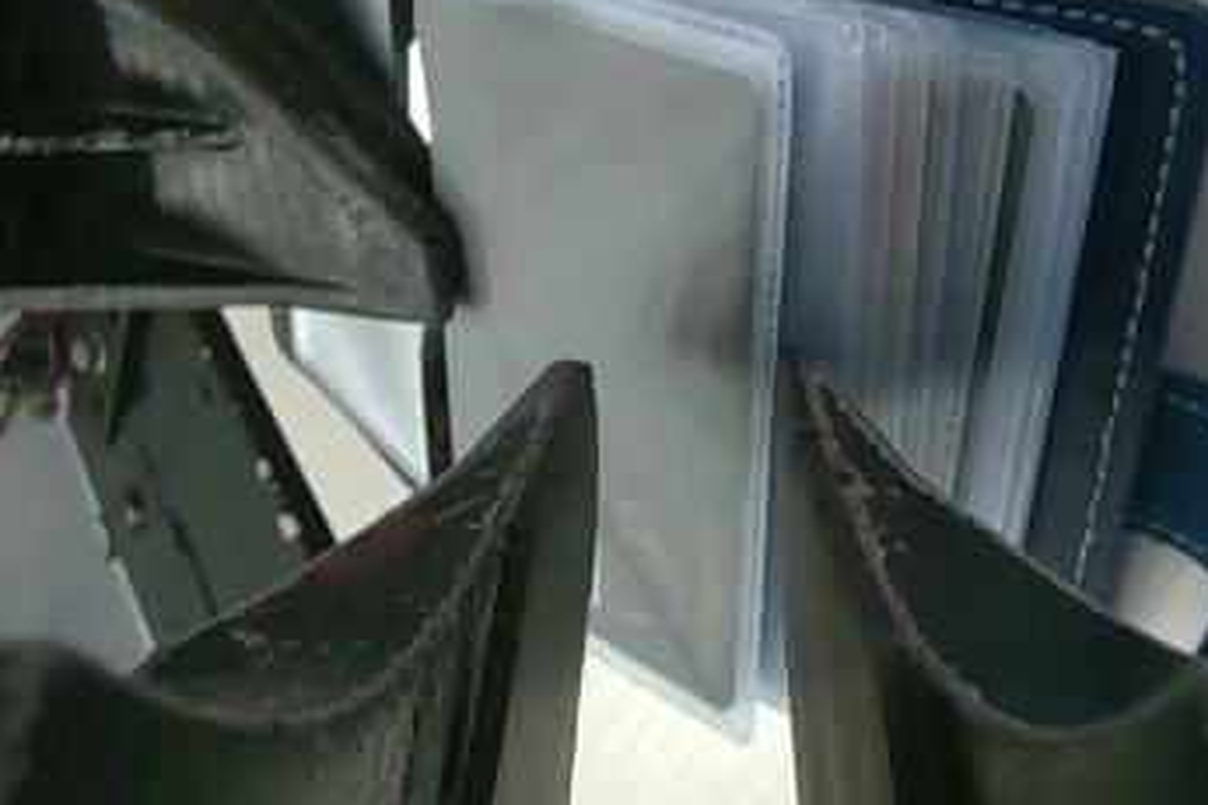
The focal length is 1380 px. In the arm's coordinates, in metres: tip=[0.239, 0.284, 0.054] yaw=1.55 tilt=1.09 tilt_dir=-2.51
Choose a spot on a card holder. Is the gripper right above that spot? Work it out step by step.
Card holder: at (1160, 463)
Spot straight below the gripper: (691, 389)
Offset right in the picture ≈ 0.034 m
Offset up in the picture ≈ -0.008 m
Picture right, in the arm's axes = (cos(yaw), sin(yaw)) = (cos(1.55), sin(1.55)) = (0.021, 1.000)
Picture up, in the arm's axes = (-sin(yaw), cos(yaw)) = (-1.000, 0.021)
Move = offset right · picture right + offset up · picture up = 0.034 · (0.021, 1.000) + (-0.008) · (-1.000, 0.021) = (0.009, 0.034) m
Goal = tip + move = (0.239, 0.284) + (0.009, 0.034) = (0.248, 0.318) m
Length of the move = √(0.009² + 0.034²) = 0.035 m
Lined up (within 0.02 m)? 0.035 ≥ 0.02, so no
